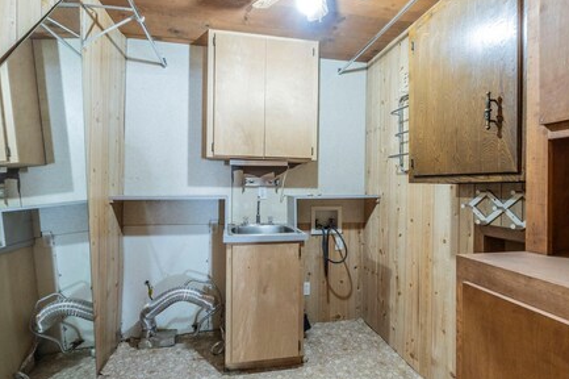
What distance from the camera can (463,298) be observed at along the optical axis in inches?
30.5

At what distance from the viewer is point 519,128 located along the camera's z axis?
3.21ft

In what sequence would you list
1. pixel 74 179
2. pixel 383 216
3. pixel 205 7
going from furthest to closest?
pixel 383 216 → pixel 205 7 → pixel 74 179

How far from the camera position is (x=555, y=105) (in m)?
0.73

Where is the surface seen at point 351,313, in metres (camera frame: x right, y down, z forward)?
(0.65, 1.18, 2.92)

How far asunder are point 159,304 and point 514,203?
94.8 inches

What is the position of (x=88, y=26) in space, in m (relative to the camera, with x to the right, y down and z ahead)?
(-1.22, -1.01, 1.98)

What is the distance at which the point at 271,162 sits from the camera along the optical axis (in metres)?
2.48

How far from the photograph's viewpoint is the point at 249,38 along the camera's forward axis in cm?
231

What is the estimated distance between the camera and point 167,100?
8.81 feet

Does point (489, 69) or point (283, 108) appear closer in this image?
point (489, 69)

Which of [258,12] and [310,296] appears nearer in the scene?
[258,12]

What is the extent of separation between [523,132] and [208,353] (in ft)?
7.91

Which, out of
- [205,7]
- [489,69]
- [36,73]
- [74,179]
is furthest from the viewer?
[205,7]

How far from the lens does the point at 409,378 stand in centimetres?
199

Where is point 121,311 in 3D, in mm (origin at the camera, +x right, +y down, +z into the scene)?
(-1342, 1011, 2599)

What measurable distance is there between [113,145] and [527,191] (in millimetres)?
2528

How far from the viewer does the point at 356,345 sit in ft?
7.98

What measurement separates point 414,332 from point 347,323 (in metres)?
0.84

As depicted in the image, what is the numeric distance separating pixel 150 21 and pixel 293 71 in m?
1.11

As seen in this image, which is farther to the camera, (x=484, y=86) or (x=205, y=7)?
(x=205, y=7)

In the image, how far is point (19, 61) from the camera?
126 centimetres

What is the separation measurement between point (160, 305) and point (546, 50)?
2.64 meters
